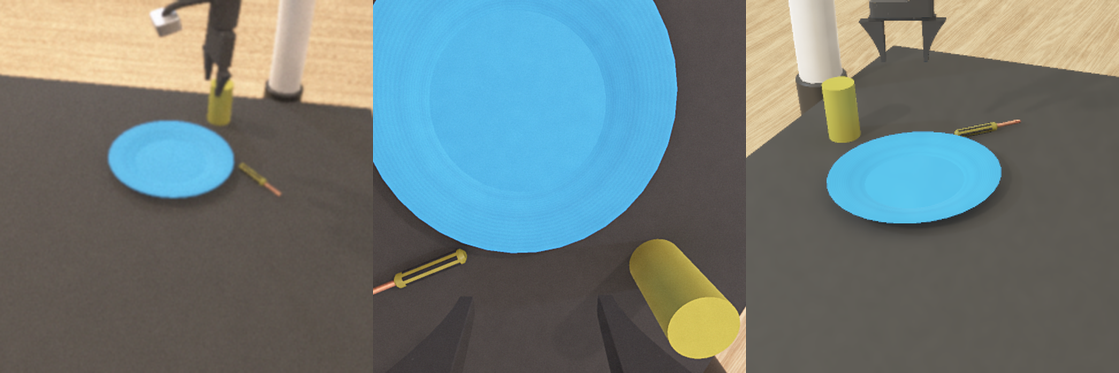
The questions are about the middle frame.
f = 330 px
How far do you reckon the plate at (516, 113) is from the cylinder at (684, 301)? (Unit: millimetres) about 180 mm
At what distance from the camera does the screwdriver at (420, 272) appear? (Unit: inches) about 11.0 in
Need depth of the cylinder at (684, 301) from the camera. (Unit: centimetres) about 22.4 cm
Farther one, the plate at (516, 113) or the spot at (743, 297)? the spot at (743, 297)
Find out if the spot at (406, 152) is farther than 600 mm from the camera no
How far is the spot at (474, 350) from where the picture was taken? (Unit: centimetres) about 32.2 cm
